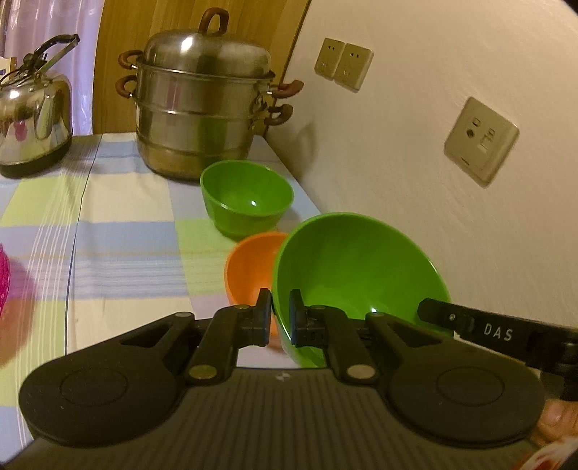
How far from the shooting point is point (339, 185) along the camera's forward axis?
1.706 feet

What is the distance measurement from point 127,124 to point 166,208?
34.6 cm

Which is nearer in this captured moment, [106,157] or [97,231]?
[97,231]

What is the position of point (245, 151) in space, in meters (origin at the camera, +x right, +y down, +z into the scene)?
(-0.075, -0.162, 0.544)

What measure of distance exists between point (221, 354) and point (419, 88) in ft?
1.40

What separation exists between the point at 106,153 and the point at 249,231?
40.7 centimetres

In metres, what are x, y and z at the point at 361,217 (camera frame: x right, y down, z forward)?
(0.065, -0.009, 0.214)

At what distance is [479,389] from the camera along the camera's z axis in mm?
43

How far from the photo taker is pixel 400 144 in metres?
0.38

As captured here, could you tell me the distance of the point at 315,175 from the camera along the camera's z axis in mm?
586

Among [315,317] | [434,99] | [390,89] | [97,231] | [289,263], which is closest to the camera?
[315,317]

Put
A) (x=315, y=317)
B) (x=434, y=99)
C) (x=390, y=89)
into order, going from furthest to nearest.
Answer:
(x=390, y=89) > (x=434, y=99) > (x=315, y=317)

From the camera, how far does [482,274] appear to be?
0.896 ft

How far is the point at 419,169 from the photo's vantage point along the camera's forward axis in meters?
0.36

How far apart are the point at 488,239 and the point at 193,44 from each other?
0.52m

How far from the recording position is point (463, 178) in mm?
292

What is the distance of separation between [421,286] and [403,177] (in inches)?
9.16

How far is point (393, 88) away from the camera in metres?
0.38

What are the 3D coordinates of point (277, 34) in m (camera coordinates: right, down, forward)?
(-0.011, -0.512, 0.578)

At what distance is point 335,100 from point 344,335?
53.3 centimetres

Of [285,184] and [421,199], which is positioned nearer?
[421,199]

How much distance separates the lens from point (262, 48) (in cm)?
42.2
